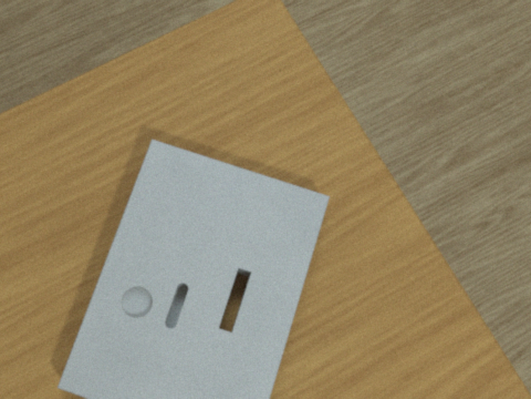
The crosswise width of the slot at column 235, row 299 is 0.8 cm.
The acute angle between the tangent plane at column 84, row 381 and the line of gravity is 90 degrees.
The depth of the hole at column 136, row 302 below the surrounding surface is 0.4 cm.
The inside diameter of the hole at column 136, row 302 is 1.9 cm.
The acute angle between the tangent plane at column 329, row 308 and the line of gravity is 90 degrees.
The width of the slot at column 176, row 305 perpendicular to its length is 0.7 cm.
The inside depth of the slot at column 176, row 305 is 1.2 cm.
